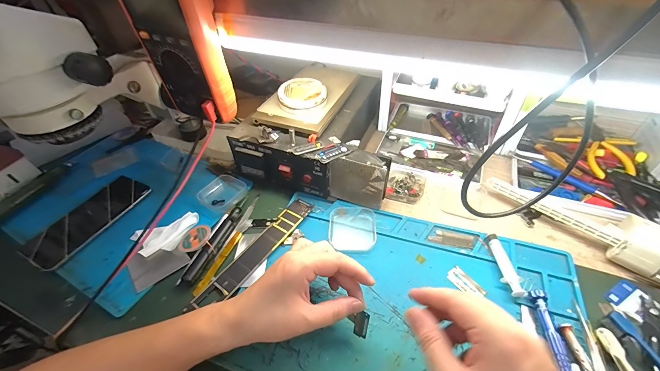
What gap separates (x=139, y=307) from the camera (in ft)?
1.120

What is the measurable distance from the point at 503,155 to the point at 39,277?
0.695 metres

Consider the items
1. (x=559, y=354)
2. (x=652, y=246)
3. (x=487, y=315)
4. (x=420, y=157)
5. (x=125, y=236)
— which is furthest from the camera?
(x=420, y=157)

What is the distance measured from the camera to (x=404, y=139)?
54.4cm

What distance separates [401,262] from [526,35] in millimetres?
267

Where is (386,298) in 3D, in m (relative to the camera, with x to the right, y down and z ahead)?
(0.066, 0.131, 0.341)

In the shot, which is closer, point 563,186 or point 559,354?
point 559,354

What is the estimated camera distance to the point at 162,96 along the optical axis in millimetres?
425

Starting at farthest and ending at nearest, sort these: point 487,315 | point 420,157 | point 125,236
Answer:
point 420,157 → point 125,236 → point 487,315

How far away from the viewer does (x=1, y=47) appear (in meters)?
0.259

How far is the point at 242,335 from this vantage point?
266 mm

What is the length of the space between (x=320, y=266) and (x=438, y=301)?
0.106 m

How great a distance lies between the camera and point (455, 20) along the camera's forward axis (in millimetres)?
230

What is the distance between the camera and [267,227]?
0.415 metres

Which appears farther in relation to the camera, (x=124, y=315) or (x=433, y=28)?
(x=124, y=315)

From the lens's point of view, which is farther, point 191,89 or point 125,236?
point 125,236

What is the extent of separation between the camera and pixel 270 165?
434 millimetres

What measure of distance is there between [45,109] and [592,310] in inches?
24.34

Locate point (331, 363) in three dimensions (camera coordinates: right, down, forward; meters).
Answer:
(0.001, 0.180, 0.294)

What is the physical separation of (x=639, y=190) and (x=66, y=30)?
0.724 meters

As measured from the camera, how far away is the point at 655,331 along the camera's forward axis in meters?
0.297

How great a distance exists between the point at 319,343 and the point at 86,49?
1.294 feet

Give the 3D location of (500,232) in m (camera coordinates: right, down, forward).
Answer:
(0.232, 0.063, 0.398)
